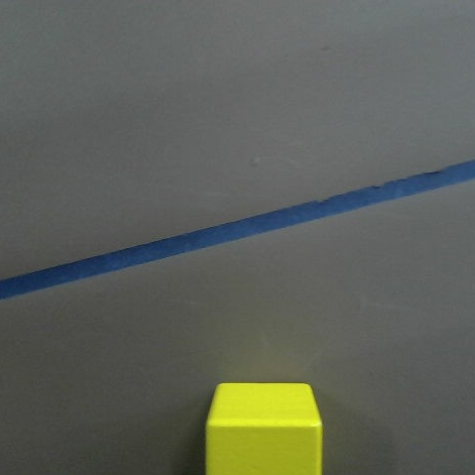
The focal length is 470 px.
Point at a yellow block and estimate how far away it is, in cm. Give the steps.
Location: (264, 426)
Edges: (207, 433), (322, 433)
Size in pixels = 322 - 207 = 115 px
True size ≈ 5.0 cm
Depth = focal length × true size / size in pixels = 470 × 5.0 / 115 = 20.4 cm
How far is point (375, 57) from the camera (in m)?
0.25
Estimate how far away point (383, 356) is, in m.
0.26
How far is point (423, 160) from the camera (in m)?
0.26
